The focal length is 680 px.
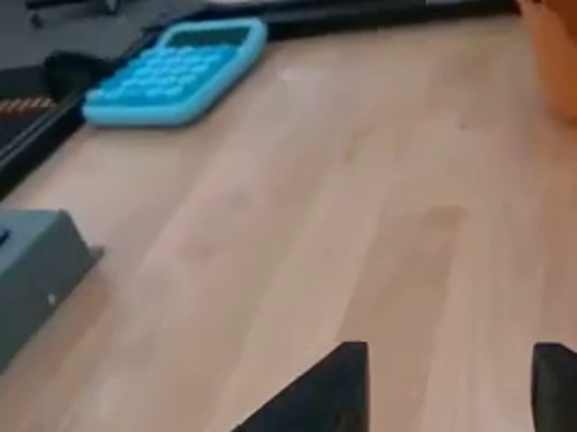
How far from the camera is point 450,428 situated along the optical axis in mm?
256

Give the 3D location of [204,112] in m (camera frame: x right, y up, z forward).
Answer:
(-0.065, 0.084, 0.577)

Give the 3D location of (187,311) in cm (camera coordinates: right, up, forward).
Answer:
(-5.1, -5.0, 36.7)

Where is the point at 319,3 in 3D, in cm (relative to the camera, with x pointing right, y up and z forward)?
(3.3, 20.5, 67.3)

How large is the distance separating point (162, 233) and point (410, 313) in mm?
186

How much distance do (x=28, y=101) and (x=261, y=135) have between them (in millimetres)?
3381

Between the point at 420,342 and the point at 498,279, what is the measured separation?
0.171ft

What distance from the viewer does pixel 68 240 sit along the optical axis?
0.413 m

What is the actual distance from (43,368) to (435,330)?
202 millimetres

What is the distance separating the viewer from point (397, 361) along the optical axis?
292mm

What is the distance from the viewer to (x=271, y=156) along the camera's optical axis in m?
0.484

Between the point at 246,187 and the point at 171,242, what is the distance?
6.3 centimetres

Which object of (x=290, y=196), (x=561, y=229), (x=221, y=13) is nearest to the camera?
(x=561, y=229)

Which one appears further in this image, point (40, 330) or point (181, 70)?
point (181, 70)

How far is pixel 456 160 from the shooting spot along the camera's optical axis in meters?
0.412

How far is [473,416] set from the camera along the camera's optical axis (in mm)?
257

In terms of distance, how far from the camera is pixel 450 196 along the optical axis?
382 millimetres

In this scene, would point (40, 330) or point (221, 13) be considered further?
point (221, 13)

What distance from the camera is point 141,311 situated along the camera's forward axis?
380mm

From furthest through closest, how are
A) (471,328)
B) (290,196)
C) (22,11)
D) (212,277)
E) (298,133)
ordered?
(22,11) → (298,133) → (290,196) → (212,277) → (471,328)

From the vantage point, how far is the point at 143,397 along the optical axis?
1.065ft

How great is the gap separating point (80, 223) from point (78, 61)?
25.3cm

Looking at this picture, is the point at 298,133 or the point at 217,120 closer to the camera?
the point at 298,133
